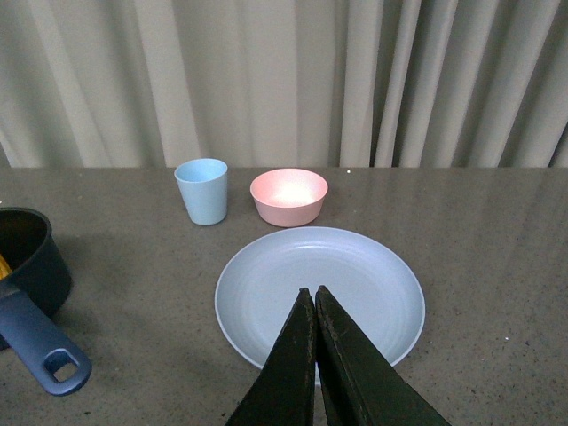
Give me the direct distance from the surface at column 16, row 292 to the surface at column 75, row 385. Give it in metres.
About 0.16 metres
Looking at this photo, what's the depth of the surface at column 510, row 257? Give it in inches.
About 18 inches
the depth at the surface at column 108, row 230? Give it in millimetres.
About 538 millimetres
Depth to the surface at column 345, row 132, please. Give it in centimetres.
About 67 centimetres
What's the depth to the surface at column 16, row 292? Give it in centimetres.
About 33 centimetres
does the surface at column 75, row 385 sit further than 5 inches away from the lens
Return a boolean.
True
